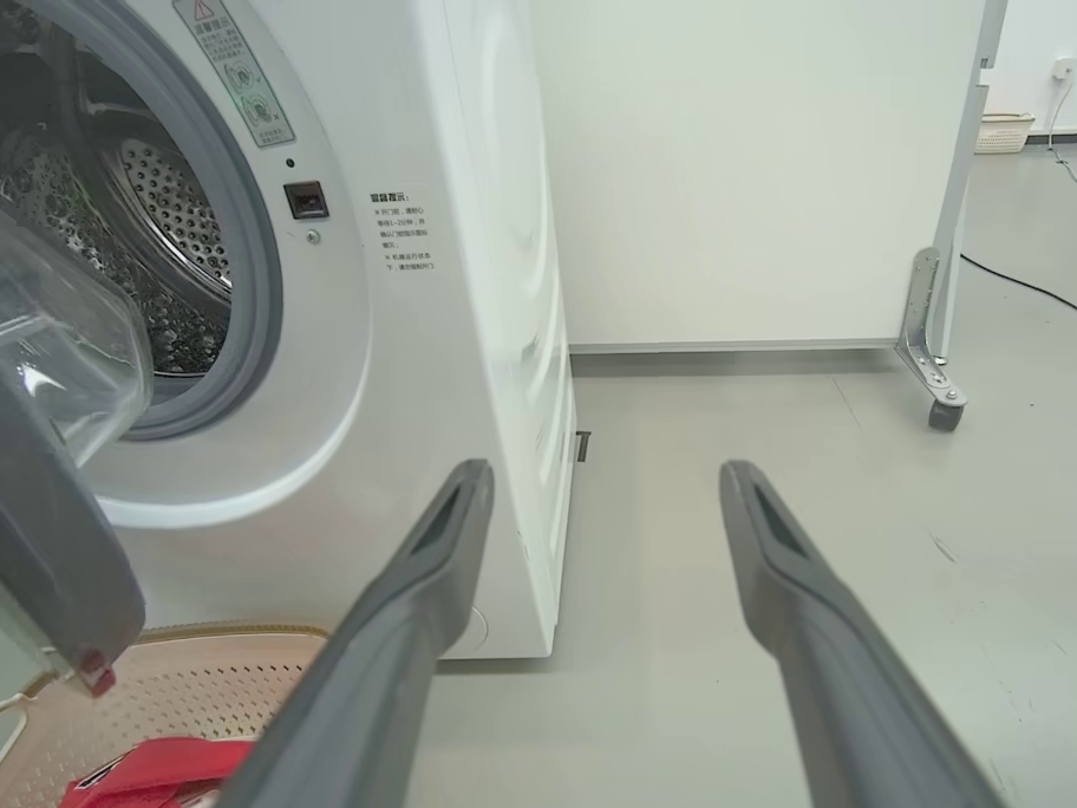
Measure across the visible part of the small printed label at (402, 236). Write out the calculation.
Physical span: about 4.3 cm
Opposite edges: (396, 193), (408, 271)
Apparent span = sqrt((408 - 396)^2 + (271 - 193)^2) = 79 px
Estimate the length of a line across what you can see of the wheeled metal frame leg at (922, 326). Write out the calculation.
Physical span: about 25.5 cm
Opposite edges: (911, 268), (941, 428)
Apparent span = sqrt((941 - 911)^2 + (428 - 268)^2) = 163 px
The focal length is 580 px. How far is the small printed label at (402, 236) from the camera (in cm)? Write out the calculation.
Distance from the camera = focal length * physical span / apparent span = 580 * 4.3 / 79 = 31.6 cm
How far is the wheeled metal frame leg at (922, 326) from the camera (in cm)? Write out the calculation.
Distance from the camera = focal length * physical span / apparent span = 580 * 25.5 / 163 = 90.7 cm
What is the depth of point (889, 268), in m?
0.90
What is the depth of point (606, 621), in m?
0.62
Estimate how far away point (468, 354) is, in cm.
36.9
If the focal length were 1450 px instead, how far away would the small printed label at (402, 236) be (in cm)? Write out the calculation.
Distance from the camera = focal length * physical span / apparent span = 1450 * 4.3 / 79 = 78.9 cm
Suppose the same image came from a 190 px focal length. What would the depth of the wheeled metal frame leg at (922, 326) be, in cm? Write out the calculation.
Distance from the camera = focal length * physical span / apparent span = 190 * 25.5 / 163 = 29.7 cm
